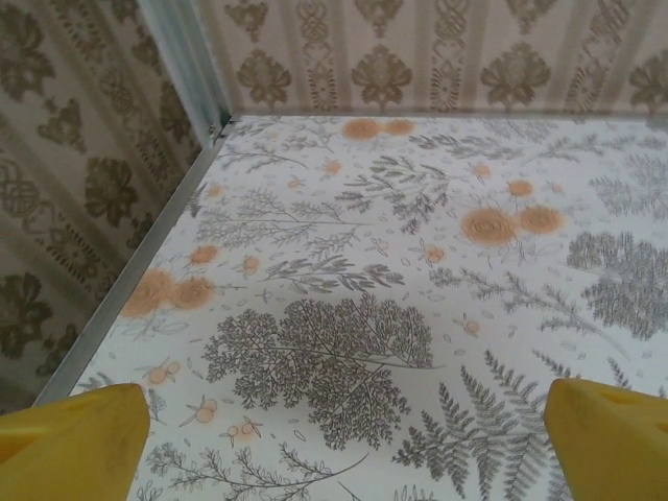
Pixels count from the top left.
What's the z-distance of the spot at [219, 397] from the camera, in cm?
26.3 cm.
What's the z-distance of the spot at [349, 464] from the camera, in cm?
22.8 cm.
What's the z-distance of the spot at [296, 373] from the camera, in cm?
26.7 cm.
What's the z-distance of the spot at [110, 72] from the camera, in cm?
37.5 cm.
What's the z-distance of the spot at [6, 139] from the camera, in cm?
29.2 cm.
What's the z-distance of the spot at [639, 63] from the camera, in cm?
38.8 cm.
